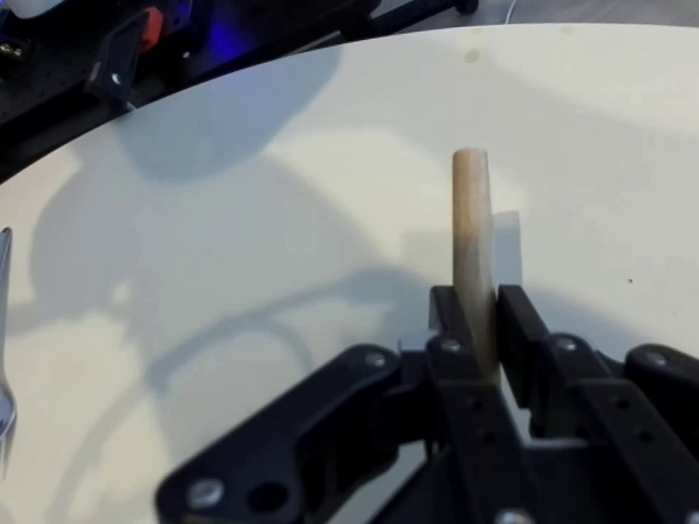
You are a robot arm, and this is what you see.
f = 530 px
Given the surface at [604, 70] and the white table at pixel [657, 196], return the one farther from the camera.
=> the surface at [604, 70]
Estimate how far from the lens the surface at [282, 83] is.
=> about 0.323 metres
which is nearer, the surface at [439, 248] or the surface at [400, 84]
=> the surface at [439, 248]
